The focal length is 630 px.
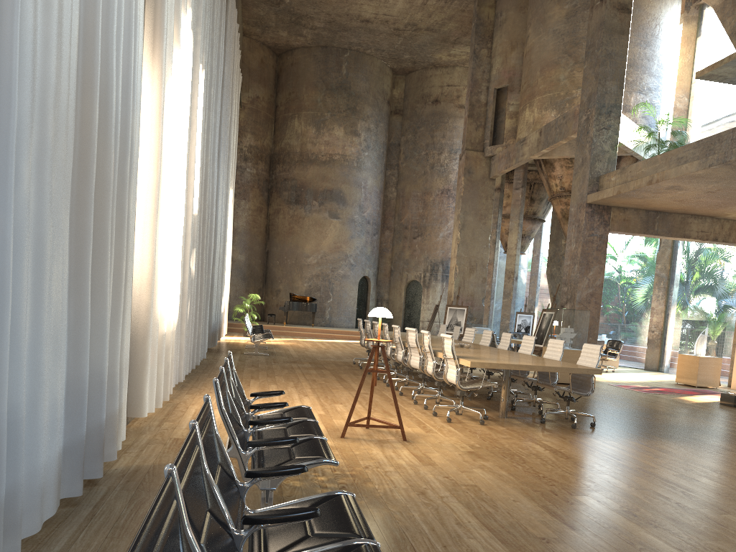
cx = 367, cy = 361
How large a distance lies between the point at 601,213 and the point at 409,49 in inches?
591

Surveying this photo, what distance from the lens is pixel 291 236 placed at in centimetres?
2622

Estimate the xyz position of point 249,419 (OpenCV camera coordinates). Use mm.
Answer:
(-861, 420, 4573)

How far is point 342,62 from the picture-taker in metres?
25.4

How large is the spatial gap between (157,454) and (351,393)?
454 cm

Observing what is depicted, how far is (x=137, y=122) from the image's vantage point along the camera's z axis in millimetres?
4724

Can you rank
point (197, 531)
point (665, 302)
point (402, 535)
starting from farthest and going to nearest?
point (665, 302) > point (402, 535) > point (197, 531)

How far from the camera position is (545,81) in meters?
17.2

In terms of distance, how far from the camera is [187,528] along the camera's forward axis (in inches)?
63.0

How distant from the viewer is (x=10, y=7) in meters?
2.26

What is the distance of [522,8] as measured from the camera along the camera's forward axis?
62.9ft

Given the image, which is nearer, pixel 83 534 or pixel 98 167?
pixel 83 534

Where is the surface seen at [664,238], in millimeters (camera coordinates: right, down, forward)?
(6679, -2774, 14229)

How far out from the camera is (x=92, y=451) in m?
3.93

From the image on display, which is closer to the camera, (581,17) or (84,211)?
(84,211)

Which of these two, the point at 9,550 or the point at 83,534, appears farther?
the point at 83,534

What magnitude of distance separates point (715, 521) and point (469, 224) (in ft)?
55.8

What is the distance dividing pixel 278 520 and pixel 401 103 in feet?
93.3

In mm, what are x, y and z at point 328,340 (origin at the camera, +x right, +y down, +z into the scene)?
(-1430, -756, 22645)

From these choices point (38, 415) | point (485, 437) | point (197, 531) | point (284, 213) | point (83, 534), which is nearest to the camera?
point (197, 531)

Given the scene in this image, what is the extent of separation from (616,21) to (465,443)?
11.5 m

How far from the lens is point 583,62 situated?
651 inches

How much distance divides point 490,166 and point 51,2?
18893mm
